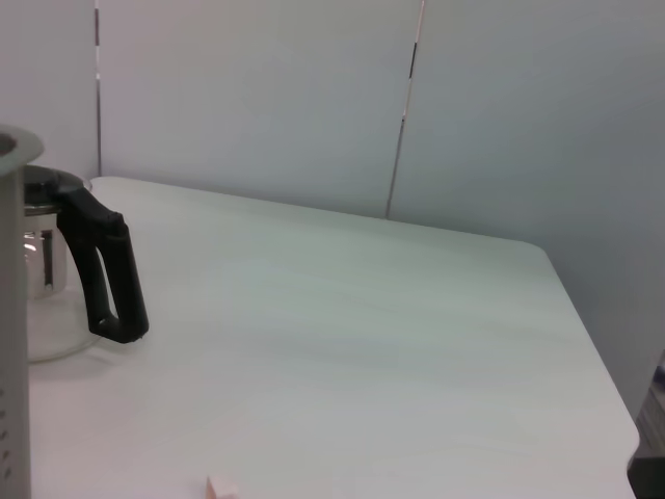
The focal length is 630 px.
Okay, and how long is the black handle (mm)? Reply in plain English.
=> Estimated 109 millimeters.
